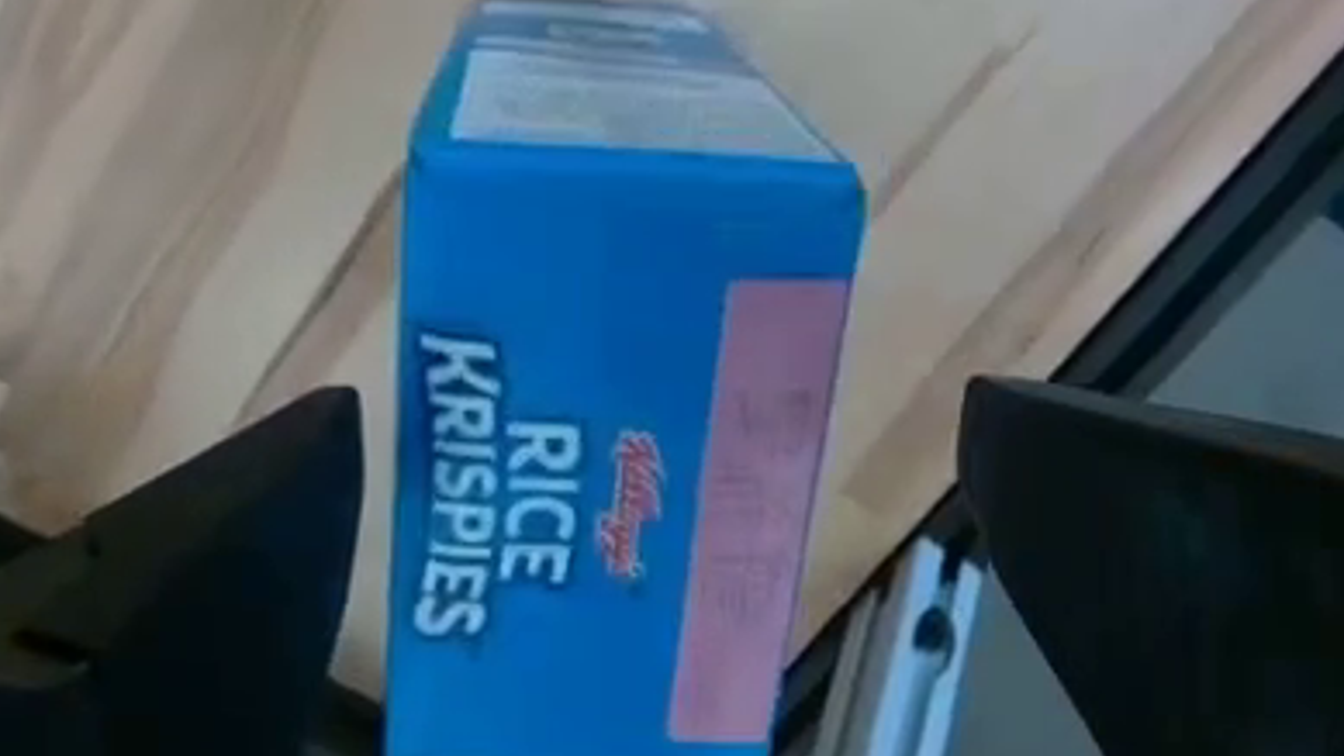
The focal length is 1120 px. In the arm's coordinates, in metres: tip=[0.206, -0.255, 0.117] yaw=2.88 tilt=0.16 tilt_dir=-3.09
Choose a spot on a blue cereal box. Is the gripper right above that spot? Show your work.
Blue cereal box: at (633, 198)
Spot straight below the gripper: (660, 437)
Error right in the picture: about -0.004 m
Error up in the picture: about 0.026 m
Picture right, in the arm's axes = (cos(yaw), sin(yaw)) = (cos(2.88), sin(2.88)) = (-0.966, 0.259)
Picture up, in the arm's axes = (-sin(yaw), cos(yaw)) = (-0.259, -0.966)
Move = error right * picture right + error up * picture up = -0.004 * (-0.966, 0.259) + 0.026 * (-0.259, -0.966) = (-0.003, -0.026) m
Target = tip + move = (0.206, -0.255) + (-0.003, -0.026) = (0.203, -0.281) m
Distance to move = sqrt((-0.003)^2 + (-0.026)^2) = 0.026 m
Lined up (within 0.02 m)? 0.026 >= 0.02, so no
